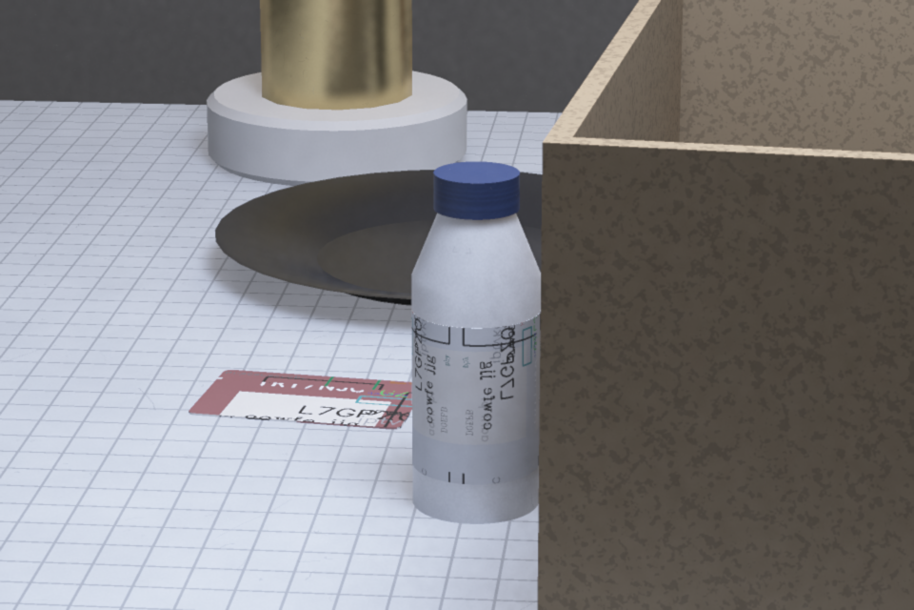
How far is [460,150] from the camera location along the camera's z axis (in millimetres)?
1424

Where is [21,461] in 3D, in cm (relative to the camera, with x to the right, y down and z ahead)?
(-16.3, 5.9, 100.9)

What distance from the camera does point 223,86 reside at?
1451mm

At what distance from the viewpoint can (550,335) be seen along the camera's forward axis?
2.616ft

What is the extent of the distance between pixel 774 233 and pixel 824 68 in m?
0.29

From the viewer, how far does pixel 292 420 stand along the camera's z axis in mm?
1050

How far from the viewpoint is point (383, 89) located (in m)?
1.41

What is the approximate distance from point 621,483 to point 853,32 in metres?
0.31

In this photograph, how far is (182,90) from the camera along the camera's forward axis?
14.741 ft

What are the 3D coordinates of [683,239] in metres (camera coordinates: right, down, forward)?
(0.066, -0.019, 0.781)

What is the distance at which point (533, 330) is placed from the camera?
94.1cm

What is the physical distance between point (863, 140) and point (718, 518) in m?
0.30

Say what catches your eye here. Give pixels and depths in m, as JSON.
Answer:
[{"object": "bottle", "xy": [476, 352], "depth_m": 0.931}]

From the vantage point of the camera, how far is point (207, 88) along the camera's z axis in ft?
14.79

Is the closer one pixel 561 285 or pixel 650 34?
pixel 561 285

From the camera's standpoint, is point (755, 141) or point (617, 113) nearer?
point (617, 113)

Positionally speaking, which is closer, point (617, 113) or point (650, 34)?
point (617, 113)

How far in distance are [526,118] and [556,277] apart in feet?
2.44
